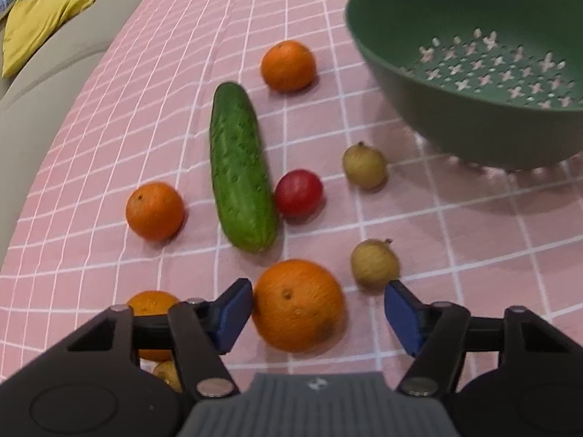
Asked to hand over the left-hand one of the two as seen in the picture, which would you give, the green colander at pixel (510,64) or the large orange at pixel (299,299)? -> the large orange
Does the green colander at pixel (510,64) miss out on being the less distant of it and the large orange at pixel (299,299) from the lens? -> yes
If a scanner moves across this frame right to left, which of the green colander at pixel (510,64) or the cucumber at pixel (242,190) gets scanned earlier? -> the green colander
